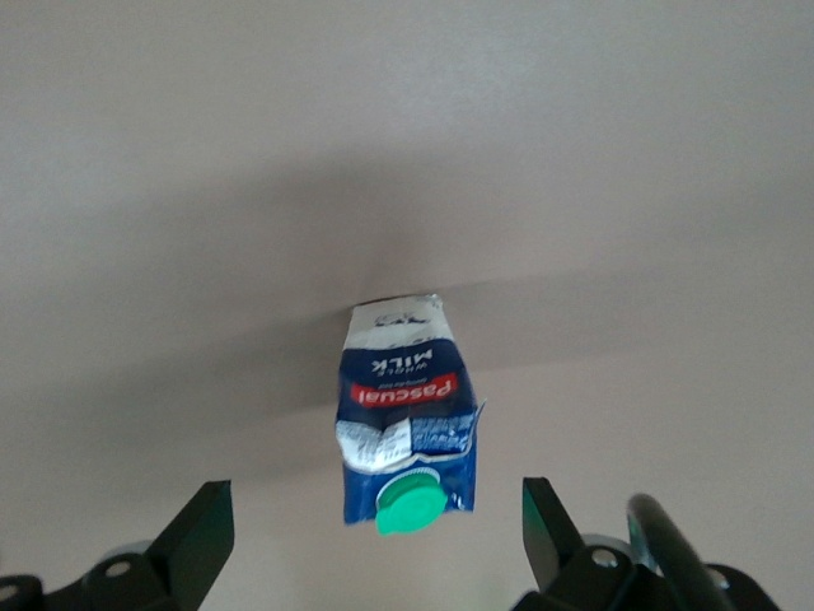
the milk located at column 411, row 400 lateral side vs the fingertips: Right.
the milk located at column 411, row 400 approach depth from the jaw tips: 83mm.
